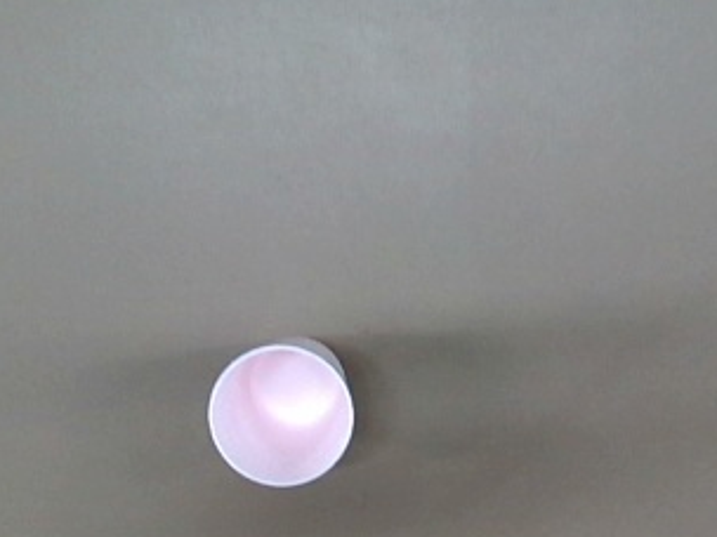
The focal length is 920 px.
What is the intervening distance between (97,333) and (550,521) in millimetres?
305

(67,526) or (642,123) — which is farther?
(67,526)

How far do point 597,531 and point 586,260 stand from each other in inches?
6.80

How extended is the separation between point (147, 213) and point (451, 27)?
210 mm

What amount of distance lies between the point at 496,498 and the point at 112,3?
0.38 metres

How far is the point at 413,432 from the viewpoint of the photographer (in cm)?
56.2

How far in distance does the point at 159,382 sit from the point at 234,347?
0.171ft

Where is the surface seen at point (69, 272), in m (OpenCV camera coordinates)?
(-0.174, 0.003, 0.561)

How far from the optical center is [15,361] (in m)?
0.57

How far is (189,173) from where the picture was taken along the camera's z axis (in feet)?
1.81

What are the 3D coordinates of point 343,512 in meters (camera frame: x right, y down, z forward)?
(-0.010, 0.154, 0.569)

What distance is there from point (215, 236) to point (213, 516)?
0.579ft

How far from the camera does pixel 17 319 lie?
0.56 meters

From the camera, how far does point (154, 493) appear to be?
572 millimetres

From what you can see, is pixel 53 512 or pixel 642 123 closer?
pixel 642 123

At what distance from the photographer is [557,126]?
540 millimetres

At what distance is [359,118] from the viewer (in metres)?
0.55

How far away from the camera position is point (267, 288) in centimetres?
55.7

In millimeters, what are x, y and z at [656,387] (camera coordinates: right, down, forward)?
(184, 74, 553)

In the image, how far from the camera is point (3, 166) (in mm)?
556
